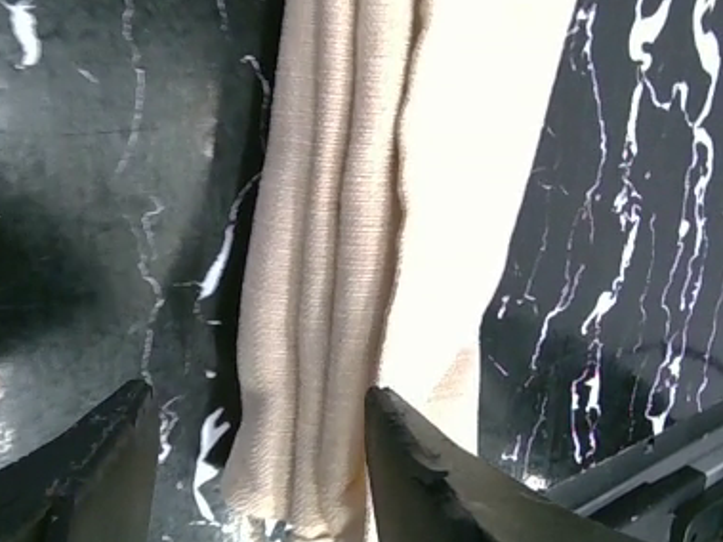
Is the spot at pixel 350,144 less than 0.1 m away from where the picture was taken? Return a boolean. False
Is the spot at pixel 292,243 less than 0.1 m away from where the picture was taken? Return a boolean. False
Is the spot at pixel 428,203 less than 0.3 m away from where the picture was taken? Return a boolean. True
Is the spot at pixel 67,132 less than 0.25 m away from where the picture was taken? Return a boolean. True
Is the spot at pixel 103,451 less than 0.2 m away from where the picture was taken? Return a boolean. True
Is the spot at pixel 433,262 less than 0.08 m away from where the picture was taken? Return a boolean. False
